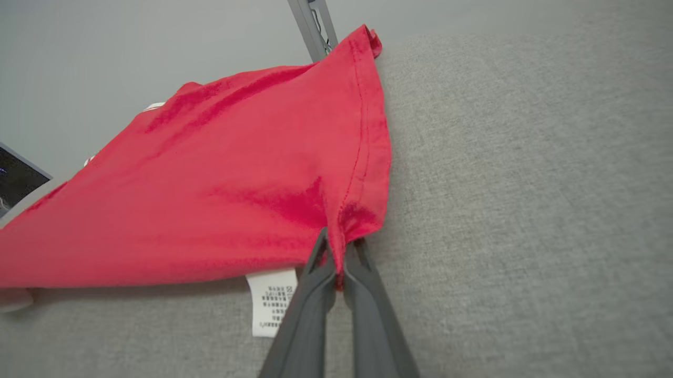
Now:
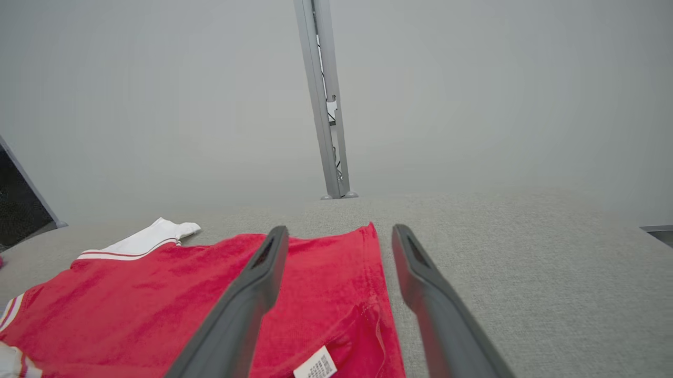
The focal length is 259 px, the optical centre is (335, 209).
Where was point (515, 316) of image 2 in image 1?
[615, 146]
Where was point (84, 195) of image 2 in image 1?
[71, 150]
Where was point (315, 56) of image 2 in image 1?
out of view
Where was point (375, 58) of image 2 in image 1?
out of view
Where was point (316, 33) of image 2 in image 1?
out of view
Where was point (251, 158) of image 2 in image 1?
[216, 53]
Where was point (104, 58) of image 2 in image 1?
out of view
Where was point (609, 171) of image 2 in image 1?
out of view
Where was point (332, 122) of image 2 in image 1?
out of view
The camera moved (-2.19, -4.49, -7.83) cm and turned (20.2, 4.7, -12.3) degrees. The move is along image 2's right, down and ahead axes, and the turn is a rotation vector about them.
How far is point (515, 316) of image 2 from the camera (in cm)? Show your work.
Match in image 1: (615, 146)
Lens distortion: too large to triangulate
Depth by eye ~ 20.4 cm
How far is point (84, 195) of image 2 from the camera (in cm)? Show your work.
Match in image 1: (71, 150)
Lens distortion: too large to triangulate
Depth by eye ~ 83.5 cm
